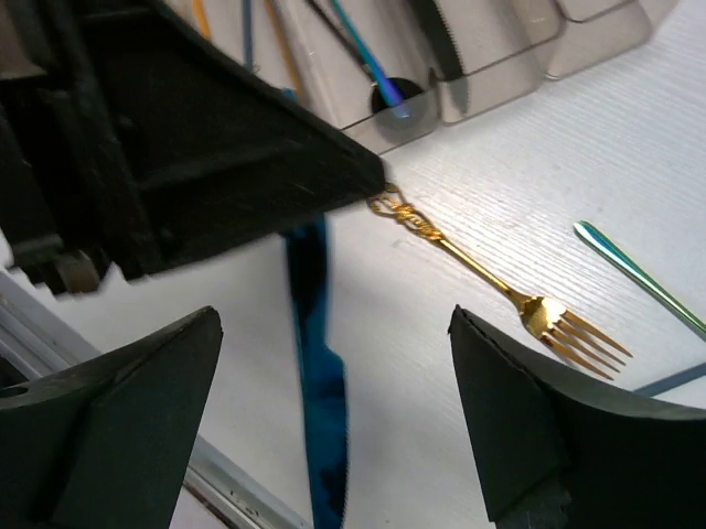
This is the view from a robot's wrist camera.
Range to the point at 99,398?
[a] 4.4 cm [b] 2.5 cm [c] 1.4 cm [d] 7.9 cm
[d]
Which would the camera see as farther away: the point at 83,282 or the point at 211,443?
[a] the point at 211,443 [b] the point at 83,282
[a]
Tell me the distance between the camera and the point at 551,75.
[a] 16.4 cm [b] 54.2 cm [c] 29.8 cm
[c]
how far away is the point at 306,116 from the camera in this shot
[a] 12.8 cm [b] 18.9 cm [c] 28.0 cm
[a]
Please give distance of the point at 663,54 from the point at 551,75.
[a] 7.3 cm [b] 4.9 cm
[a]
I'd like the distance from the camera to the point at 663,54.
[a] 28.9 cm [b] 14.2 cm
[a]
